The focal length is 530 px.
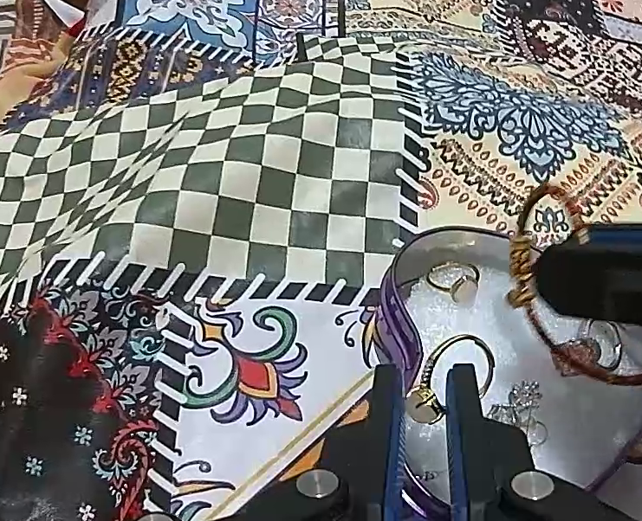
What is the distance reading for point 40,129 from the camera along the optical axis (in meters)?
0.274

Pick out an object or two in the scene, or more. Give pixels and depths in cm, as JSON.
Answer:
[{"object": "heart-shaped tray", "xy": [426, 246], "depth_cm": 17.7}]

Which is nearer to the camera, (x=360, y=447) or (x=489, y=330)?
(x=360, y=447)

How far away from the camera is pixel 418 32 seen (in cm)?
46.1

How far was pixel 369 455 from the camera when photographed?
9.0 centimetres

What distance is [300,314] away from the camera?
18.9 centimetres

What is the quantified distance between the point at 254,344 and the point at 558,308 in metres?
0.102

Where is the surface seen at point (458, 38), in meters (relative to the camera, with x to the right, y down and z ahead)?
(0.126, -0.215, 0.469)

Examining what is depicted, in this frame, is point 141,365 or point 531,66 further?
point 531,66

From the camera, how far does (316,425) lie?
16.3cm

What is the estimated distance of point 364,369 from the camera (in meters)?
0.177

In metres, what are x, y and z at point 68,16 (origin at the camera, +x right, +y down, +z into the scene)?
(-0.423, -0.374, 0.719)

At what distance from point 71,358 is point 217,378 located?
0.175 ft

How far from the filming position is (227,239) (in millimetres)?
198

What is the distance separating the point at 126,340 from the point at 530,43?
1.618 feet

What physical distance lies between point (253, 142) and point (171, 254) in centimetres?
5.5

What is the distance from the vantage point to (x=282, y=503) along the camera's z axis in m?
0.078
